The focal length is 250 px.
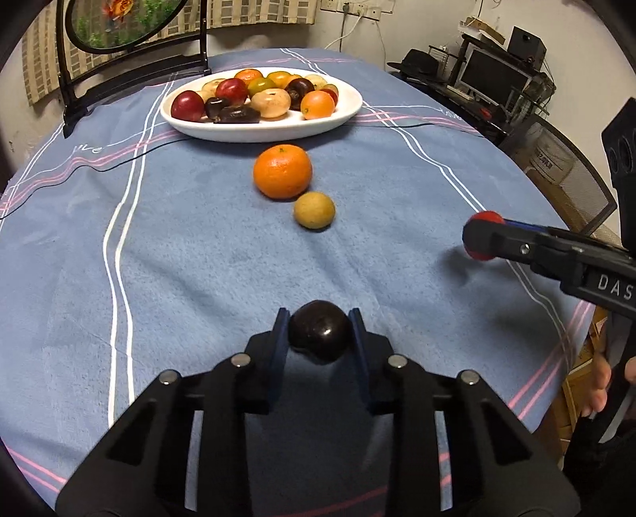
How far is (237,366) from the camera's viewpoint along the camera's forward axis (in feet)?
0.243

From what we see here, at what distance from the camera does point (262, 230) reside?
16.0 cm

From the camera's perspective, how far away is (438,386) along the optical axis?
0.067m

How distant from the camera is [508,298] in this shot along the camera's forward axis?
5.85 inches

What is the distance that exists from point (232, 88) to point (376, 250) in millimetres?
245

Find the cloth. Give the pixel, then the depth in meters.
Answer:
[199, 259], 0.140 meters

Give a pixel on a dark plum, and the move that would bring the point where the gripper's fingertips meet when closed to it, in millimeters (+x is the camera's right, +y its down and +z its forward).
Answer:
[320,336], offset (2, 3, -25)

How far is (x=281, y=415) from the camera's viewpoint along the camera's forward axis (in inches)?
3.78

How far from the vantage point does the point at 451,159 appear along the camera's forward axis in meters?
0.252

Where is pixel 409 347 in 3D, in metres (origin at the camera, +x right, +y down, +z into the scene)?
(0.052, 0.053, 0.123)

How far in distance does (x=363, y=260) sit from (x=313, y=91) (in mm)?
205

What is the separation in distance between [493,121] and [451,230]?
3.101 feet

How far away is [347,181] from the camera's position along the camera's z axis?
7.82 inches

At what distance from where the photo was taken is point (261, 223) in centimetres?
16.3

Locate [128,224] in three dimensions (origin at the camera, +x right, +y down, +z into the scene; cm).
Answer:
(-14.3, -2.2, 14.4)

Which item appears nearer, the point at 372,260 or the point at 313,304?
the point at 313,304

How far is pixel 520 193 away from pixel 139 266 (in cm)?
41.9

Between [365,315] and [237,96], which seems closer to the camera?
[365,315]

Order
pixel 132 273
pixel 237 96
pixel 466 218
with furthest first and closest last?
1. pixel 237 96
2. pixel 466 218
3. pixel 132 273
